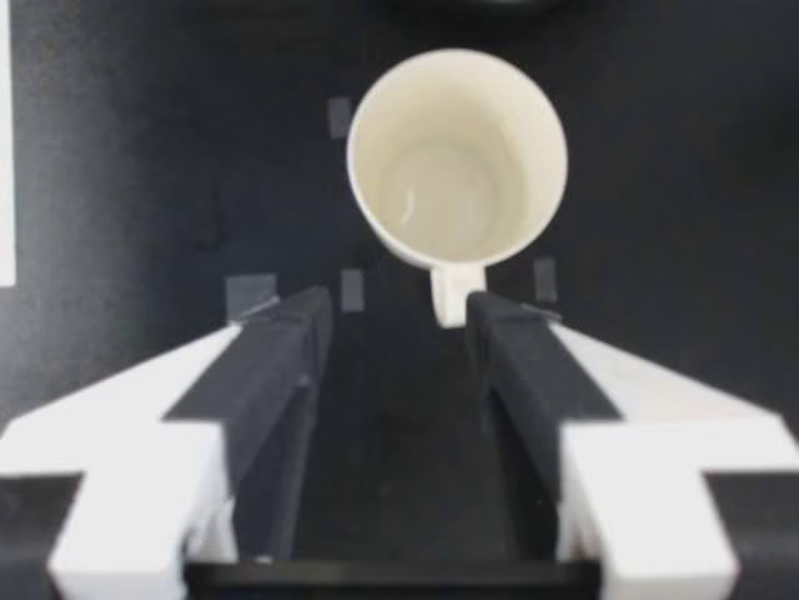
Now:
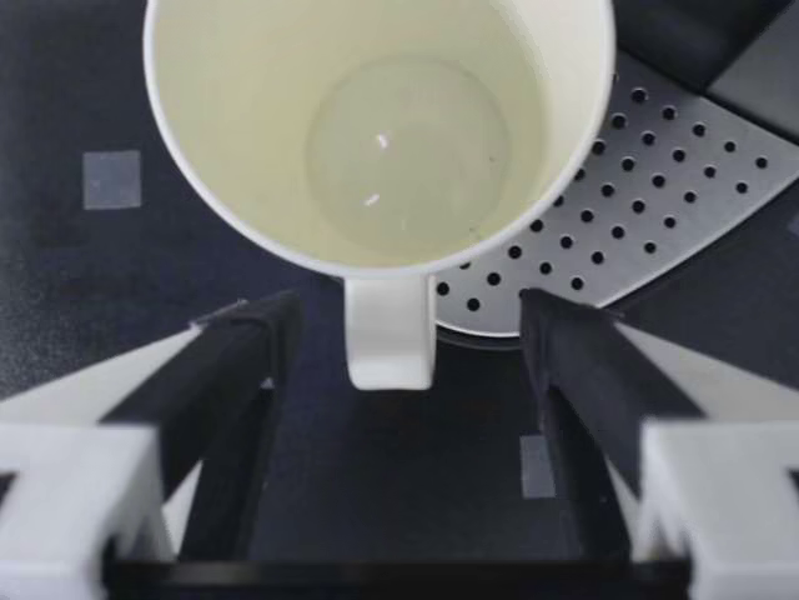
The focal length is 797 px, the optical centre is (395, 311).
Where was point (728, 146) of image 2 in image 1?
out of view
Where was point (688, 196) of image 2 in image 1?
out of view
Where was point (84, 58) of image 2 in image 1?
out of view
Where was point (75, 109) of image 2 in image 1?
out of view
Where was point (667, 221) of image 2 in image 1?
out of view
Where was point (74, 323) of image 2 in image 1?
[208, 33]
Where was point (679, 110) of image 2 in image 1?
out of view
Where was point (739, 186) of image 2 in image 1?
out of view
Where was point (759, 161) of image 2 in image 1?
out of view
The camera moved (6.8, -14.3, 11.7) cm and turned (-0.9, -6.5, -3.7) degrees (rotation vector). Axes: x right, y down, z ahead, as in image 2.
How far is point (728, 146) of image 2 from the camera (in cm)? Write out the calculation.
In image 1: out of view, so can't triangulate
Estimated depth ≈ 21.5 cm
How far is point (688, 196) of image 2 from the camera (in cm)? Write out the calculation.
In image 1: out of view, so can't triangulate
Estimated depth ≈ 21.6 cm
